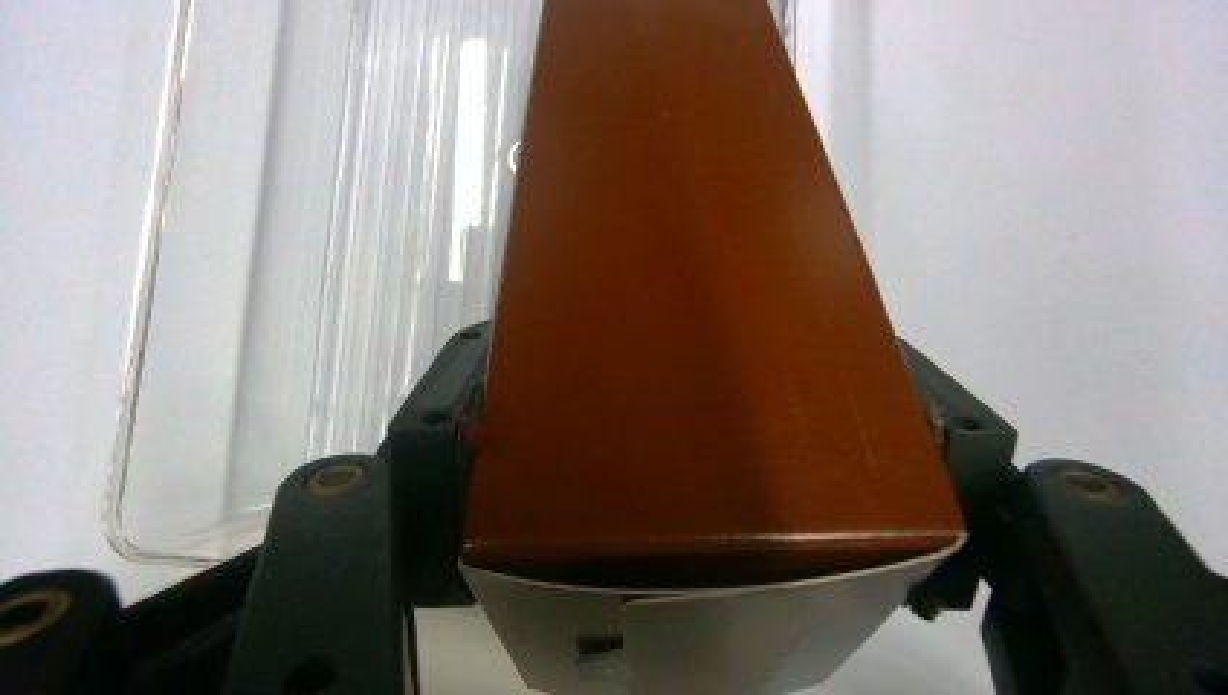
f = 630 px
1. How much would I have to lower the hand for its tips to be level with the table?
~9.8 cm
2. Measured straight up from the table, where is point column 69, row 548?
~0.0 cm
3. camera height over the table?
~21.2 cm
